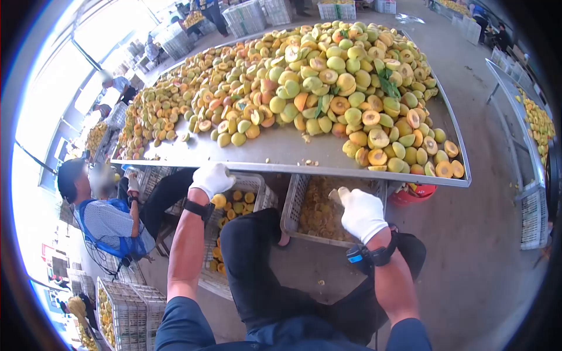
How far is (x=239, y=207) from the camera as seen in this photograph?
925mm

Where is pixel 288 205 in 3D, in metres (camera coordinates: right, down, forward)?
(0.004, 0.089, 0.646)

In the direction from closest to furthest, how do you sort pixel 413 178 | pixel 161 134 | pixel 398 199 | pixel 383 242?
pixel 383 242
pixel 413 178
pixel 398 199
pixel 161 134

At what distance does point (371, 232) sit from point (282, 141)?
0.426m

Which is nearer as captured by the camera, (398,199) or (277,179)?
(398,199)

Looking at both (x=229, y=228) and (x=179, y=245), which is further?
(x=229, y=228)

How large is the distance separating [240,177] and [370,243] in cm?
60.6

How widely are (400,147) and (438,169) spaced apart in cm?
14.5

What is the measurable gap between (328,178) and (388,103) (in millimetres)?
488

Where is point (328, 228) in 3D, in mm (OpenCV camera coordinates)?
(176, 200, 733)

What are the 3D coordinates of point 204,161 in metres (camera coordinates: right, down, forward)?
(-0.334, -0.082, 0.676)

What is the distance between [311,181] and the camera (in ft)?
2.893

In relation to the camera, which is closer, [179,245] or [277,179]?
[179,245]

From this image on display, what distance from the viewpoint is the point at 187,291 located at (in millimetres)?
248

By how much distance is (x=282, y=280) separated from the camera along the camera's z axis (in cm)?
75.1

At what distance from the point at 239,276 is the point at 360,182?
694 mm

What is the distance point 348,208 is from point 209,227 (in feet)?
2.535

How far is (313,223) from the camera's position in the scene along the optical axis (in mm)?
763

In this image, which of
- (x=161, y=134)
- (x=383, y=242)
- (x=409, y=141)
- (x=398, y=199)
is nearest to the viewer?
(x=383, y=242)

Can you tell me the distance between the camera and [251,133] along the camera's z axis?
624 mm

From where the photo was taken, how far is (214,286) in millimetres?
633

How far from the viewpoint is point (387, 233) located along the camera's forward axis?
0.285 metres

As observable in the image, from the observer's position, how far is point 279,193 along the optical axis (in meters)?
0.985
